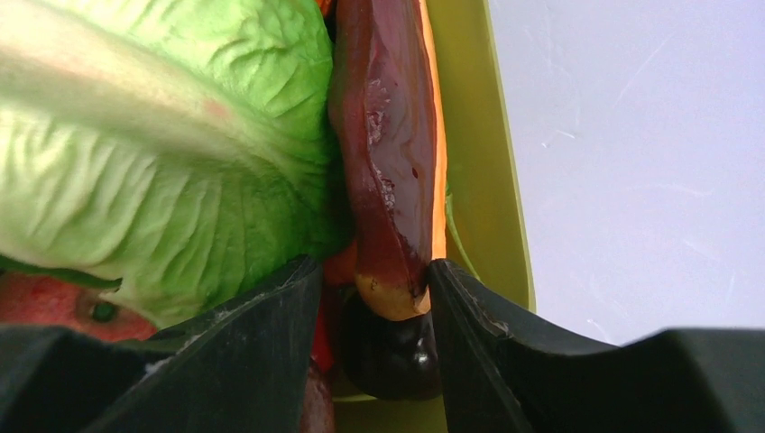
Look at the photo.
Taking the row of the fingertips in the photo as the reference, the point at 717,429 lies below it.
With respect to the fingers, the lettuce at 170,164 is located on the left.
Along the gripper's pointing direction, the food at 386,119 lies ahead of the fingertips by 0.9 inches.
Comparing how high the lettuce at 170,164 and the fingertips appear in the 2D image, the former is higher.
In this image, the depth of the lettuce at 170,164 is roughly 3.5 inches.
